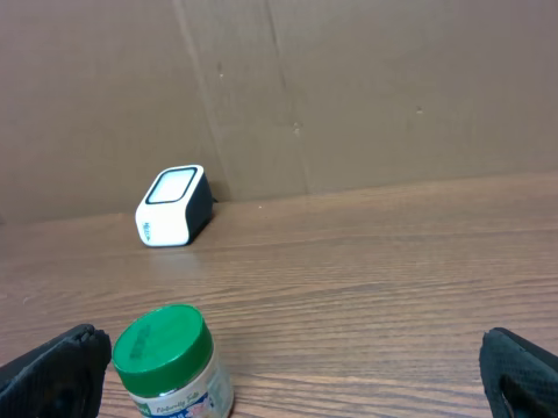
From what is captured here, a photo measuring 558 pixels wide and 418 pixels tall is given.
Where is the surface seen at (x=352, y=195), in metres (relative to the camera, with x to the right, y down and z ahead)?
(0.121, -0.022, 0.610)

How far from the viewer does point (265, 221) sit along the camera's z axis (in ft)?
1.968

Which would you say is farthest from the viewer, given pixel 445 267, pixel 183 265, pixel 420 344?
pixel 183 265

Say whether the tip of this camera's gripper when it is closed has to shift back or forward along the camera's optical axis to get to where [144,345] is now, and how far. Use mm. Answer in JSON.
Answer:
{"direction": "forward", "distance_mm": 175}

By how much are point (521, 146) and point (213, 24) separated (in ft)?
1.623

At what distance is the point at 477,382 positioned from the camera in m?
0.270

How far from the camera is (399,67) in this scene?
52.9cm

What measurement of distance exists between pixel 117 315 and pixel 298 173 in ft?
1.146

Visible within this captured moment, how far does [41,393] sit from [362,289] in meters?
0.351

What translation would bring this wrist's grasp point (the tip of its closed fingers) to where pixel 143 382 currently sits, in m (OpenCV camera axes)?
(-0.093, 0.079, 0.156)

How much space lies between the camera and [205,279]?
48.8cm

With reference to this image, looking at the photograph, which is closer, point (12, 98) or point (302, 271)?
point (302, 271)

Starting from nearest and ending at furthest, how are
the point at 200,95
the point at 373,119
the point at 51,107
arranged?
the point at 373,119 < the point at 200,95 < the point at 51,107

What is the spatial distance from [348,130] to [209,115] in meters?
0.236

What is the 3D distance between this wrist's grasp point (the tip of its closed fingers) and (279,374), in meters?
0.253

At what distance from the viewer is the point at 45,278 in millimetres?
597

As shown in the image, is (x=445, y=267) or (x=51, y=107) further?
(x=51, y=107)

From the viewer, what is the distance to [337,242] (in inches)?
19.45

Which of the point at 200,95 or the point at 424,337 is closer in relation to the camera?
the point at 424,337

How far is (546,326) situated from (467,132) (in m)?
0.328

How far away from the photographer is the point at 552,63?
0.472 meters

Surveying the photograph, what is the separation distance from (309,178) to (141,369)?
45.0cm

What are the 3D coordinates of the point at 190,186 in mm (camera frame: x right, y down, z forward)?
(-138, -36, 600)

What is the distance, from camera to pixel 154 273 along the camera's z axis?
1.746 ft

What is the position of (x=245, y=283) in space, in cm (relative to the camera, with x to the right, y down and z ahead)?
(-3.9, 9.0, 45.8)

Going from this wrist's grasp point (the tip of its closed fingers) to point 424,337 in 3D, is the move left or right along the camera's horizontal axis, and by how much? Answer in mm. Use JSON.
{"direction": "right", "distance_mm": 122}

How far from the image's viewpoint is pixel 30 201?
34.46 inches
